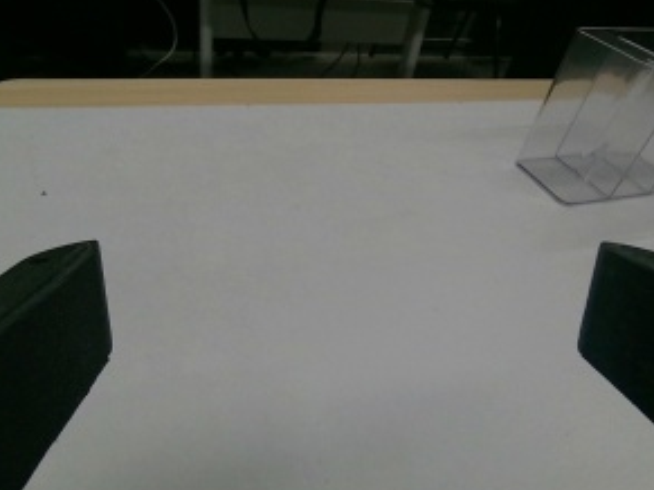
farther from camera: point (452,380) or point (64,324)? Point (452,380).
Guess how far point (387,149) is from the lens. 37.6 cm.
What's the depth of point (10,59) in this frame? 154.2 cm.
